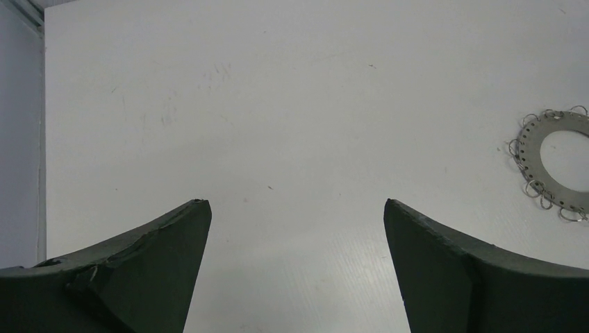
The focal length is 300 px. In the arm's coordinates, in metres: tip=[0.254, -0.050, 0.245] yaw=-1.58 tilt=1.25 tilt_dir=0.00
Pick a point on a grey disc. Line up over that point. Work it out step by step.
Grey disc: pixel (571, 199)
Going straight down, the gripper lands at: (304, 253)
Gap right in the image ≈ 0.313 m
Gap up in the image ≈ 0.057 m
Image right, in the arm's axes = (cos(yaw), sin(yaw)) = (cos(-1.58), sin(-1.58)) = (-0.009, -1.000)
Image up, in the arm's axes = (-sin(yaw), cos(yaw)) = (1.000, -0.009)
Move = gap right × image right + gap up × image up = 0.313 × (-0.009, -1.000) + 0.057 × (1.000, -0.009) = (0.054, -0.314) m
Target = tip + move = (0.254, -0.050) + (0.054, -0.314) = (0.308, -0.364) m
Distance to move = √(0.054² + (-0.314)²) = 0.319 m
Lined up to begin with (within 0.02 m)? 0.319 ≥ 0.02, so no
